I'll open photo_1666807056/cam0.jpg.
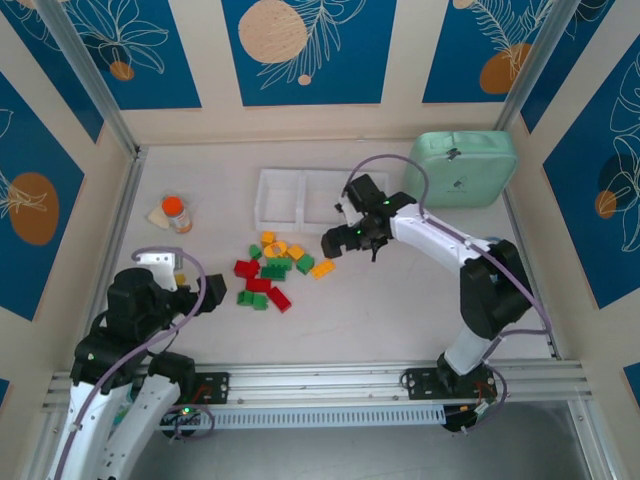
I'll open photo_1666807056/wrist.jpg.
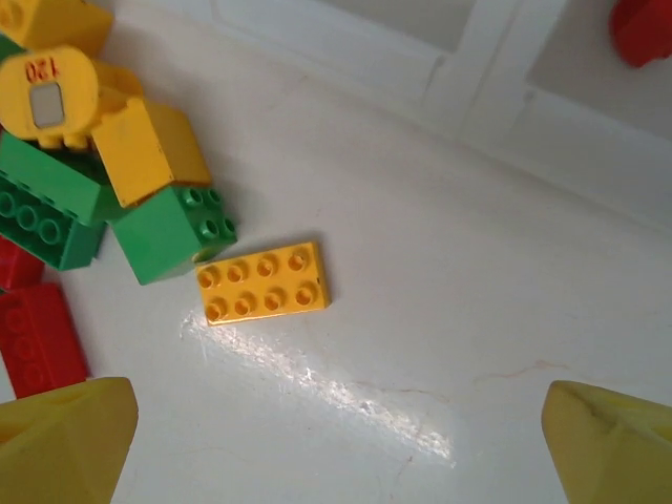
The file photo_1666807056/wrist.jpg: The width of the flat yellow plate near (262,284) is 0.031 m.
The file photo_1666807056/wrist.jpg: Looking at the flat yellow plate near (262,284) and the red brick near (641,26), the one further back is the flat yellow plate.
